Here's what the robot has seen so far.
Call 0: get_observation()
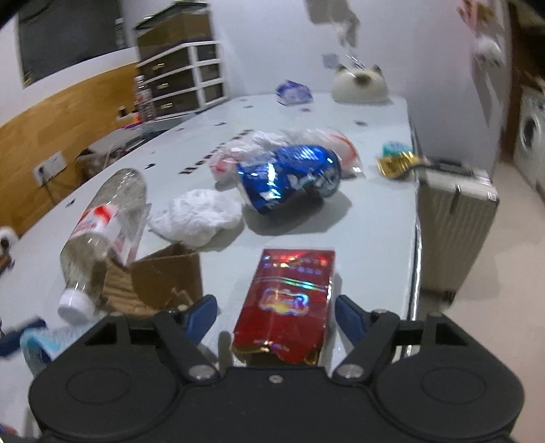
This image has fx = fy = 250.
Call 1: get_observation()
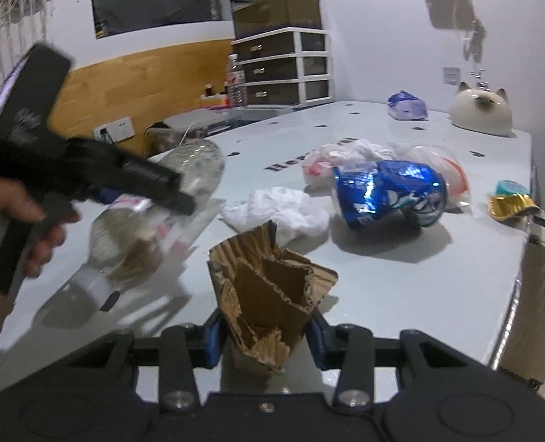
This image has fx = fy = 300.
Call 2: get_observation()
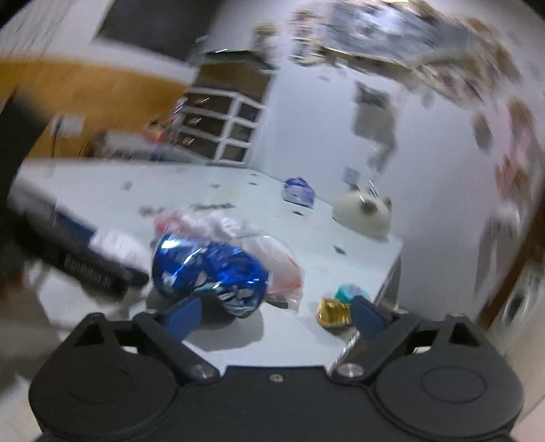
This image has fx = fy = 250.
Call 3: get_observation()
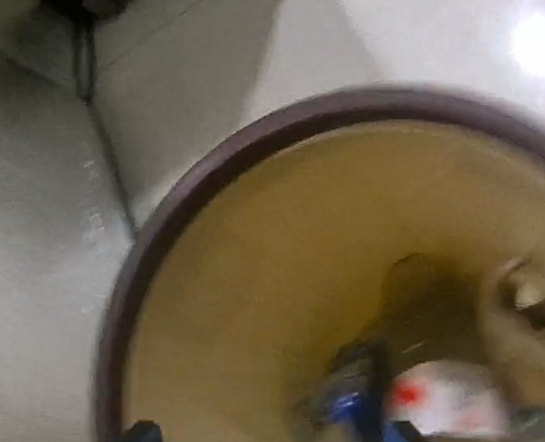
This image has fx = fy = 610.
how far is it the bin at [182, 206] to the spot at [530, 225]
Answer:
17.4 cm
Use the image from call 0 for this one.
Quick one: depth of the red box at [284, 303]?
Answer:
13.2 cm
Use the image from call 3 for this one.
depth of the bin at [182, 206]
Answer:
27.3 cm
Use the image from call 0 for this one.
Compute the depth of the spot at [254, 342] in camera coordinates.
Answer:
11.6 cm
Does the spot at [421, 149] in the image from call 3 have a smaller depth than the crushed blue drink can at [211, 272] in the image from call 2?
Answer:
no
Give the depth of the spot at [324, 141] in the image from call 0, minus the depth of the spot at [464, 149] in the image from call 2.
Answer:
-33.8 cm
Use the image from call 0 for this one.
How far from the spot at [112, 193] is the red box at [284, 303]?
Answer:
23.2 cm
